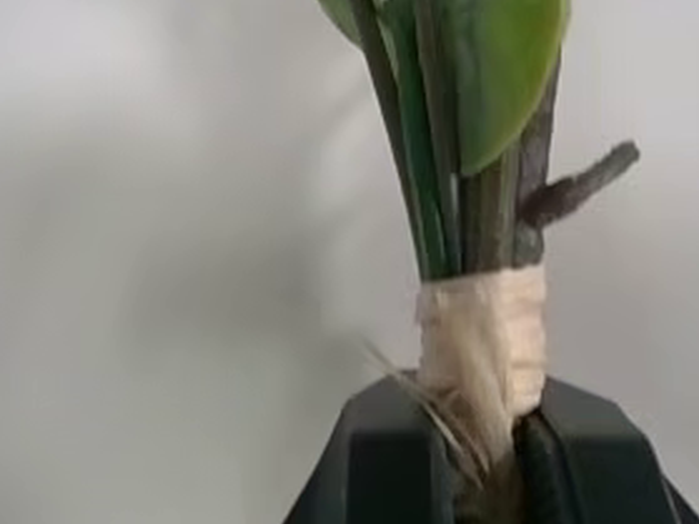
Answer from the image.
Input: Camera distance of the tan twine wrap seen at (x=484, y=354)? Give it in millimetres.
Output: About 83 mm
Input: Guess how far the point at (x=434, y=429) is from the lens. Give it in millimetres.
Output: About 77 mm
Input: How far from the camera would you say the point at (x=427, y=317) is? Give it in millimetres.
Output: About 86 mm
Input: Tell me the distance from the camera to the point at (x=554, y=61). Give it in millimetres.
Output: About 87 mm
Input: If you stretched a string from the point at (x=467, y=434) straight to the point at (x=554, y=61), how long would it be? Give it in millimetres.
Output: About 33 mm
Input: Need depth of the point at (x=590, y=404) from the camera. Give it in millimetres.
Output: About 84 mm
